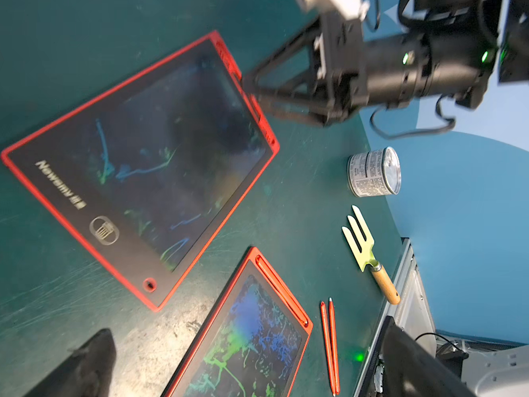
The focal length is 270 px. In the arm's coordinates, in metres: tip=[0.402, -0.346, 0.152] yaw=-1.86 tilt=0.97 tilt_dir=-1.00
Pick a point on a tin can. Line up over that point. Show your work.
Tin can: pixel (373, 171)
Spot straight below the gripper: (119, 285)
Offset right in the image ≈ 0.350 m
Offset up in the image ≈ 0.125 m
Image right, in the arm's axes = (cos(yaw), sin(yaw)) = (cos(-1.86), sin(-1.86)) = (-0.285, -0.958)
Image up, in the arm's axes = (-sin(yaw), cos(yaw)) = (0.958, -0.285)
Move = offset right × image right + offset up × image up = 0.350 × (-0.285, -0.958) + 0.125 × (0.958, -0.285) = (0.020, -0.371) m
New position = tip + move = (0.402, -0.346) + (0.020, -0.371) = (0.422, -0.717) m
Length of the move = √(0.020² + (-0.371)²) = 0.372 m
Lined up before the move (within 0.02 m)? 0.372 ≥ 0.02, so no
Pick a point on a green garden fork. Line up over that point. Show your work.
Green garden fork: pixel (368, 255)
Spot straight below the gripper: (119, 285)
Offset right in the image ≈ 0.403 m
Offset up in the image ≈ 0.003 m
Image right, in the arm's axes = (cos(yaw), sin(yaw)) = (cos(-1.86), sin(-1.86)) = (-0.285, -0.958)
Image up, in the arm's axes = (-sin(yaw), cos(yaw)) = (0.958, -0.285)
Move = offset right × image right + offset up × image up = 0.403 × (-0.285, -0.958) + 0.003 × (0.958, -0.285) = (-0.112, -0.387) m
New position = tip + move = (0.402, -0.346) + (-0.112, -0.387) = (0.290, -0.733) m
Length of the move = √((-0.112)² + (-0.387)²) = 0.403 m
Lined up before the move (within 0.02 m)? 0.403 ≥ 0.02, so no
